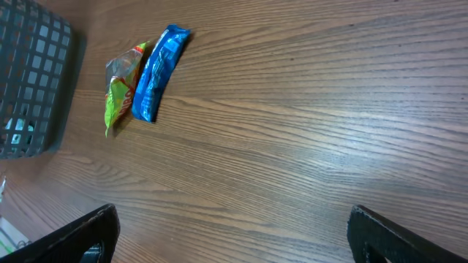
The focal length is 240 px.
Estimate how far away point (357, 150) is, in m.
0.283
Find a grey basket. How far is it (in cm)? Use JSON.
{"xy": [41, 44], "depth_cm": 52.0}
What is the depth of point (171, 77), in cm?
45.1
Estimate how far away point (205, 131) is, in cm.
39.6
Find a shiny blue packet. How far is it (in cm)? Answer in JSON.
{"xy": [163, 59], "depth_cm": 42.7}
